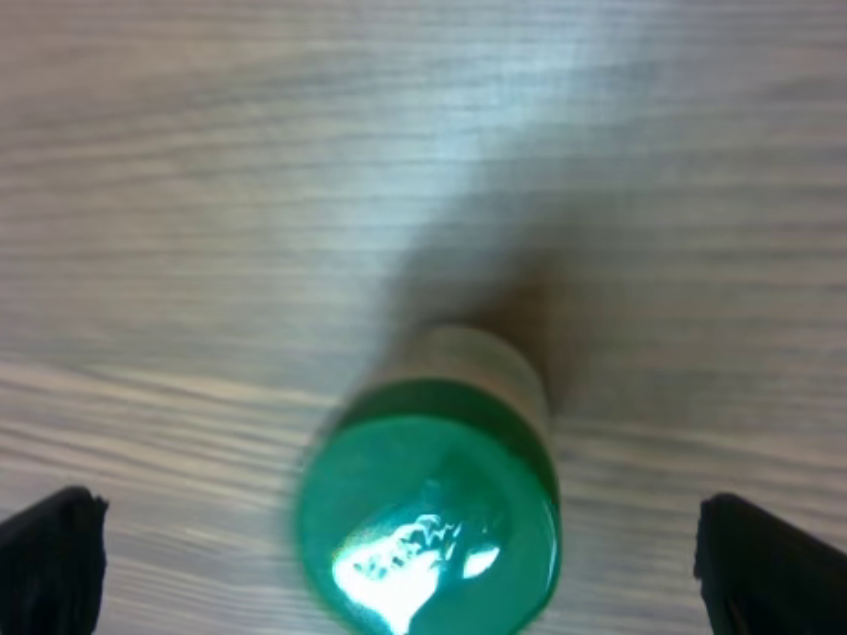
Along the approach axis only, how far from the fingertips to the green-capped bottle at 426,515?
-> 0.021 m
